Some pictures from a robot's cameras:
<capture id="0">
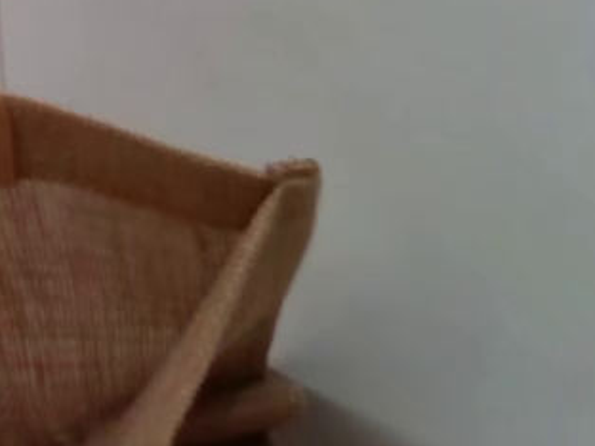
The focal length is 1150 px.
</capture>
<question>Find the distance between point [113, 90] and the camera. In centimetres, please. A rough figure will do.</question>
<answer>About 57 centimetres.</answer>
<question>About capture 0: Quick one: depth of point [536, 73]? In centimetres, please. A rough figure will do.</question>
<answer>About 37 centimetres.</answer>
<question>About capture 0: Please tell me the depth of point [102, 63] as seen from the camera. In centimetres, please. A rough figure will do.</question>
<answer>About 57 centimetres.</answer>
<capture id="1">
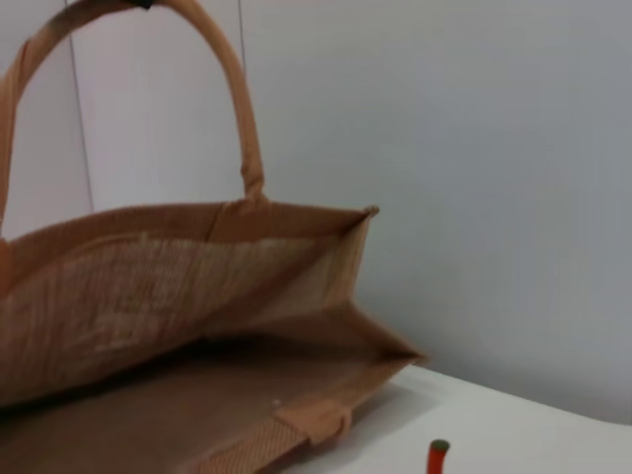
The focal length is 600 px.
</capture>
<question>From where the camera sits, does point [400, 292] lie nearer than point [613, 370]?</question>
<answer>No.</answer>
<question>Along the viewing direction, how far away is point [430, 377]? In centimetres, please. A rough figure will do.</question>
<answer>About 49 centimetres.</answer>
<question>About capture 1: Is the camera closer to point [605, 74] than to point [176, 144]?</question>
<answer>Yes.</answer>
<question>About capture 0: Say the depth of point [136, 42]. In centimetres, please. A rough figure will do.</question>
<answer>About 54 centimetres.</answer>
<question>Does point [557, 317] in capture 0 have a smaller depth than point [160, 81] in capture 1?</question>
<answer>Yes.</answer>
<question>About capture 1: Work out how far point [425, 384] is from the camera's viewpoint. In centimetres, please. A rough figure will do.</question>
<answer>About 48 centimetres.</answer>
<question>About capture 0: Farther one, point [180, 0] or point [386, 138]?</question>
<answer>Point [180, 0].</answer>
